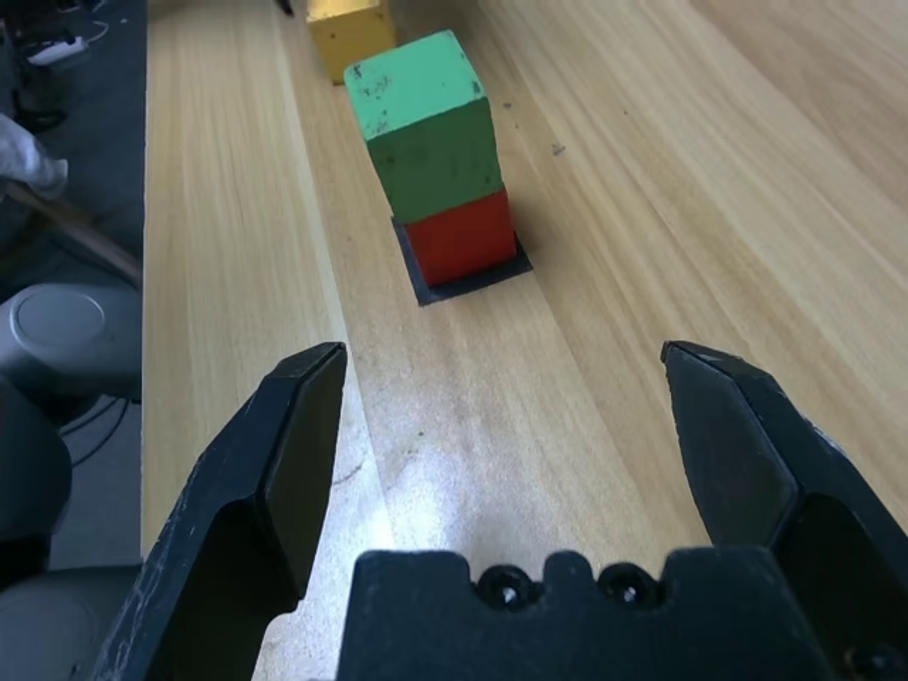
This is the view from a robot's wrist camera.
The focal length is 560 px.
Relative to the green block at (417, 95), does the yellow block at (351, 29) belong to the background or the foreground of the shot?
Options: the foreground | the background

the background

For a time-of-flight sensor at the lens, would the yellow block at (351, 29) or the green block at (417, 95) return its echo later? Answer the yellow block at (351, 29) or the green block at (417, 95).
Options: the yellow block | the green block

the yellow block

